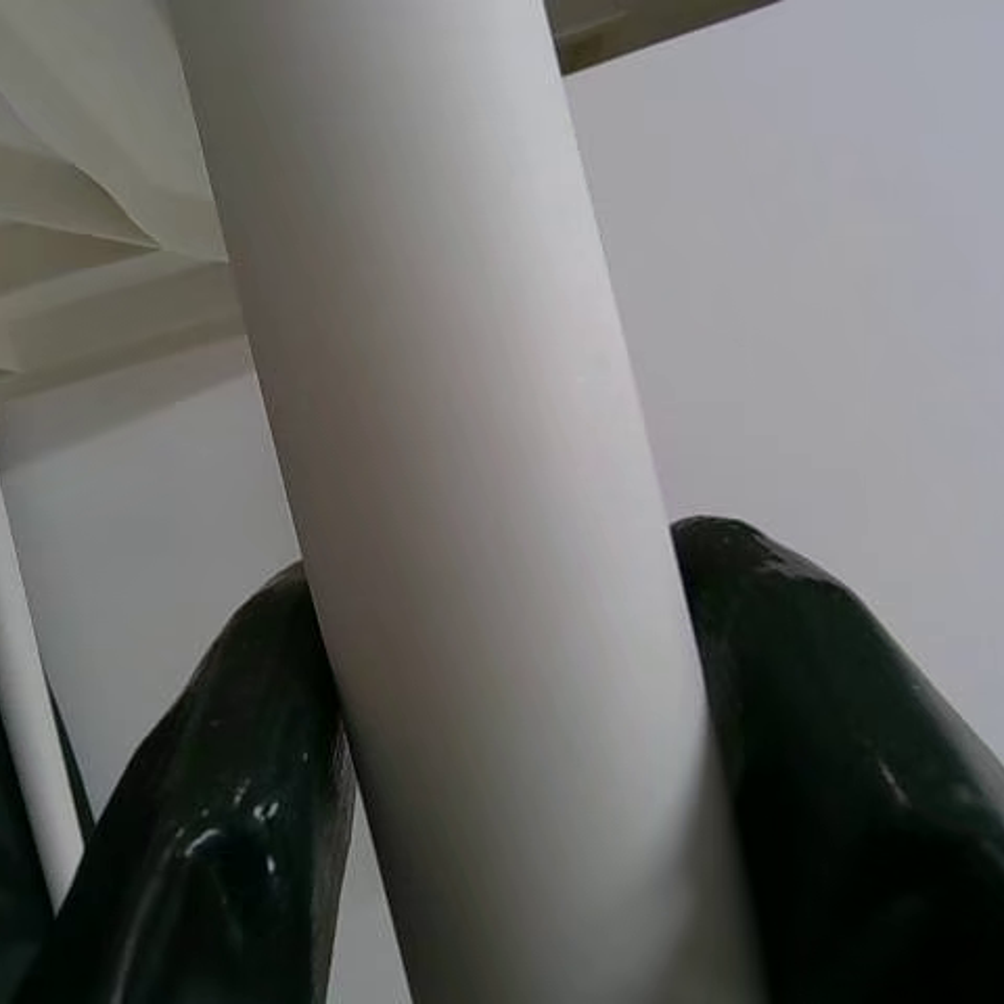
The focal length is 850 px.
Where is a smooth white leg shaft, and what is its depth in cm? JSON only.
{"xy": [446, 375], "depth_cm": 6.4}
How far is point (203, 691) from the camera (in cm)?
6.6
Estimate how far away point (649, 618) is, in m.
0.067
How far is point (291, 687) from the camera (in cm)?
6.6
